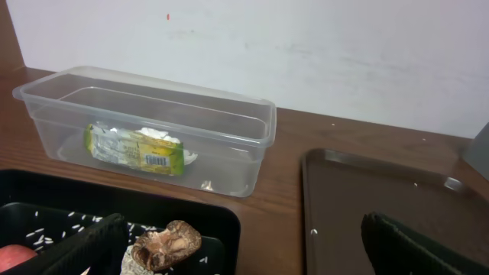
Prompt: can u tell if the black tray located at (x=48, y=195) is left or right of gripper
Response: Left

Prompt: Say the depth of the black tray located at (x=48, y=195).
Response: 272 mm

